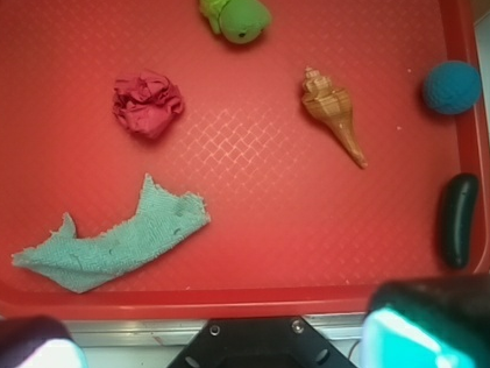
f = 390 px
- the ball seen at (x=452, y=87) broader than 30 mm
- Yes.
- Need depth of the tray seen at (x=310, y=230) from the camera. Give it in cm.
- About 29.9 cm.
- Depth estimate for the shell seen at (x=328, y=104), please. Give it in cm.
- About 28.9 cm.
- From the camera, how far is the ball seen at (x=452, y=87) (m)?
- About 0.285 m.
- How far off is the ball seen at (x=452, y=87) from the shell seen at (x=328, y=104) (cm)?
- About 9.6 cm.
